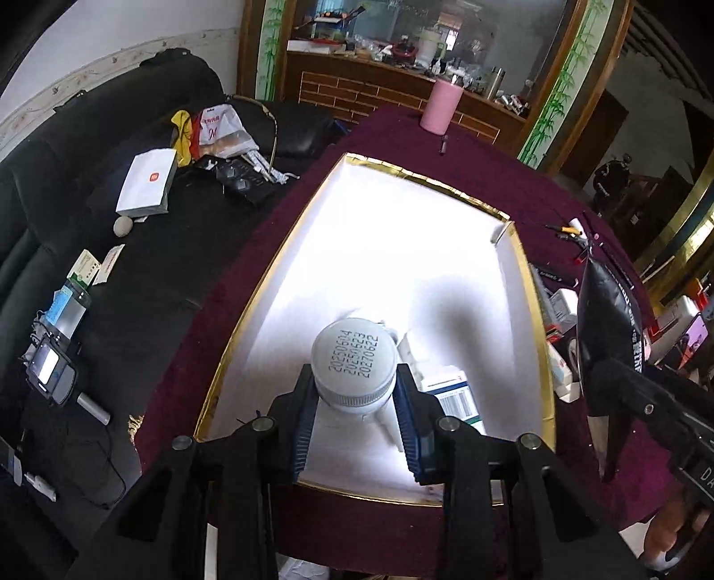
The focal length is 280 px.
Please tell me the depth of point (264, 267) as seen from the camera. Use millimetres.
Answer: 226 millimetres.
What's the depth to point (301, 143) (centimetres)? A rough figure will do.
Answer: 95 centimetres.
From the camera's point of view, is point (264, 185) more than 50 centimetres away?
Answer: Yes.
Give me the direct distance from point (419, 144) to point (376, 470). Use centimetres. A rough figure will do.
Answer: 55 centimetres.
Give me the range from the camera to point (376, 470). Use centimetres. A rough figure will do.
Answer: 15 centimetres.
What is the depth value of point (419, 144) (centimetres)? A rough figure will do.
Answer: 48 centimetres.
